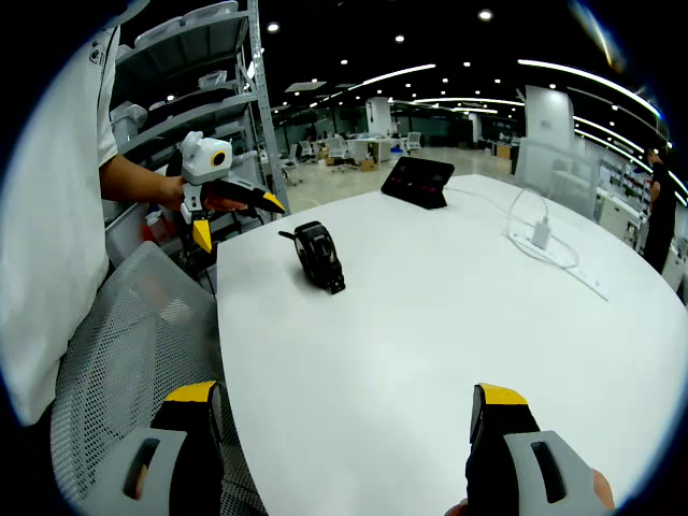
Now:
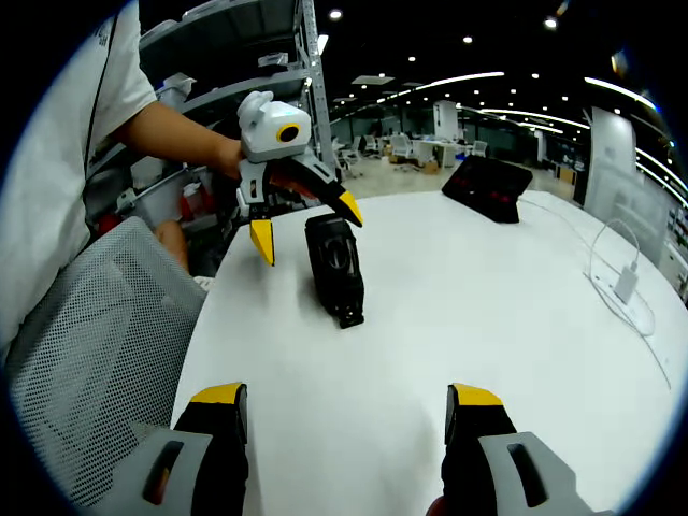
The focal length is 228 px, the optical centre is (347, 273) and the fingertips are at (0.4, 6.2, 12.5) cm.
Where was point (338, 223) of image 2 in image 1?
[319, 227]
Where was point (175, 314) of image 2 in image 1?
[196, 317]
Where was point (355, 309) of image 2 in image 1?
[338, 280]
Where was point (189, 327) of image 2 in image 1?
[210, 327]
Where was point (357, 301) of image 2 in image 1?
[338, 275]
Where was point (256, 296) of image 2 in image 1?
[258, 292]
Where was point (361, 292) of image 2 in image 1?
[340, 270]
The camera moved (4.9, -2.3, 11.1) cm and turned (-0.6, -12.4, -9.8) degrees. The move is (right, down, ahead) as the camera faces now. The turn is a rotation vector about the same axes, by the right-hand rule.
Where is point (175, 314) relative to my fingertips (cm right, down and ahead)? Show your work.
In image 1: (196, 317)
Lens distortion: too large to triangulate
Depth ≈ 23.4 cm
Right of the camera ≈ -22.6 cm
Down from the camera ≈ 5.3 cm
From the fingertips = (right, down, depth) − fingertips = (-22.6, 5.3, 23.4) − (0.4, 6.2, 12.5) = (-23.0, -0.9, 10.9) cm
Between the fingers? no
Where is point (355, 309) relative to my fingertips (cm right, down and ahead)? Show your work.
In image 1: (338, 280)
Lens distortion: small
With the camera's turn undone = (338, 280) rotated by (0.6, 12.4, 9.8) degrees = (387, 280)
Shift in x = 387 − 355 = 32 px
Pixels from centre = 387 − 347 = 40 px
Depth = (focal length × move right − pixels from centre × move ahead) / shift = (228 × 4.9 − 40 × 11.1) / 32 = (1117.2 − 444) / 32 = 673.2 / 32 = 21.0 cm
Right of the camera = (x − centre x) × depth / focal length = (355 − 347) × 21.0 / 228 = 0.7 cm
Down from the camera = (y − centre y) × depth / focal length = (309 − 273) × 21.0 / 228 = 3.3 cm
From the fingertips = (right, down, depth) − fingertips = (0.7, 3.3, 21.0) − (0.4, 6.2, 12.5) = (0.3, -2.9, 8.5) cm
Between the fingers? no
